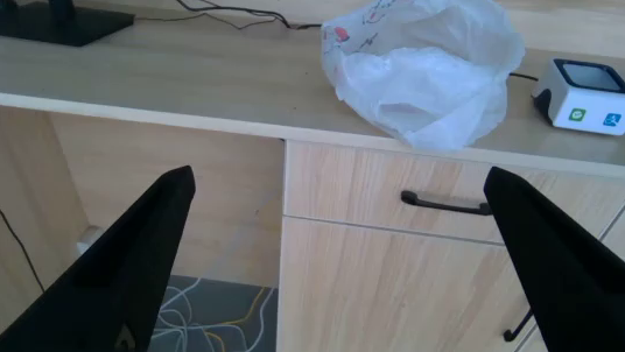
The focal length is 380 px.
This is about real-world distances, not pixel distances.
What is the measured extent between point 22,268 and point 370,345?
97.3cm

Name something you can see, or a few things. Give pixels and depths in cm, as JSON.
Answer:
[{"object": "floor", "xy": [216, 338], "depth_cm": 122.4}, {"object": "bag", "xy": [426, 57], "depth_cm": 42.5}]

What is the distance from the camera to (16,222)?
101.7 cm

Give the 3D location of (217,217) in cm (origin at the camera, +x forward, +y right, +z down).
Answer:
(123.8, -30.3, 13.4)

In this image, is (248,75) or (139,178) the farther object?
(139,178)

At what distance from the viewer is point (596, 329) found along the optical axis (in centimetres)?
7.8

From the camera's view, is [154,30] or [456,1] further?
[154,30]

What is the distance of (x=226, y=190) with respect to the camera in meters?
1.162

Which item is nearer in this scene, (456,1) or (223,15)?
(456,1)

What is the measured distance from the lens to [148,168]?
114.7cm

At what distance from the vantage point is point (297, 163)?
51.7cm

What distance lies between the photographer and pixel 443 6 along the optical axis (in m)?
0.609

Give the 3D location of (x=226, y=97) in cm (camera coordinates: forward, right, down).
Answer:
(54.2, -11.8, -10.8)

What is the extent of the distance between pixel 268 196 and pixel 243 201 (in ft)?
0.281

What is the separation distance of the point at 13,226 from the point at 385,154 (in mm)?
1030

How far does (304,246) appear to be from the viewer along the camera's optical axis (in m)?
0.602

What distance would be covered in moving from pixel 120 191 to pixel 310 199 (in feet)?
2.944

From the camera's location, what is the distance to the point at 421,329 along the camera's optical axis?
690 millimetres
